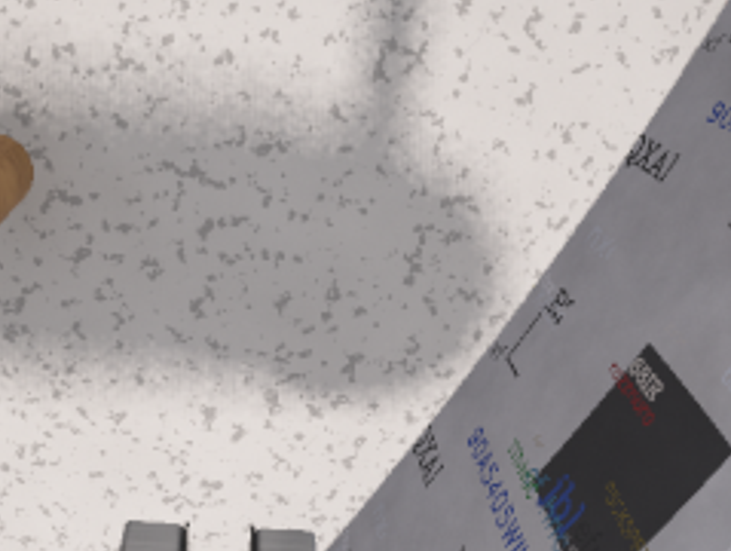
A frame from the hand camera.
Question: the camera and the spot at pixel column 230, row 454 more than 4 inches apart? Yes or no?
Answer: Yes

Question: the camera and the spot at pixel column 542, row 381 more than 10 inches apart? Yes or no?
Answer: Yes

Question: the camera and the spot at pixel column 570, row 405 more than 60 inches apart? Yes or no?
Answer: No

Question: the camera and the spot at pixel column 441, row 53 more than 20 inches apart? Yes or no?
Answer: No

Question: the camera and the spot at pixel column 518, row 378 more than 70 inches apart? Yes or no?
Answer: No

Question: the camera and the spot at pixel column 527, row 399 more than 12 inches apart? Yes or no?
Answer: Yes

Question: For this image, determine the depth of the spot at pixel column 408, row 258. Use inches.
Answer: 9.3

Question: Distance between the spot at pixel column 570, row 405 and the spot at pixel column 230, row 454 please
Use inches.
Answer: 17.3

